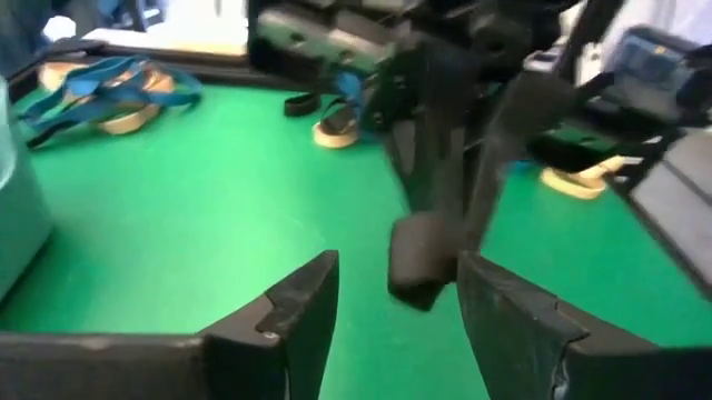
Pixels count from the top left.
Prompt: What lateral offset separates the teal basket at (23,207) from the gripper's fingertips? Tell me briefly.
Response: Close to 24.1 centimeters left.

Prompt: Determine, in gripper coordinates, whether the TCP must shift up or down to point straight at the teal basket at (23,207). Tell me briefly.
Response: Move down.

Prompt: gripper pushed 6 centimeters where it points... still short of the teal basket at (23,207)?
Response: yes

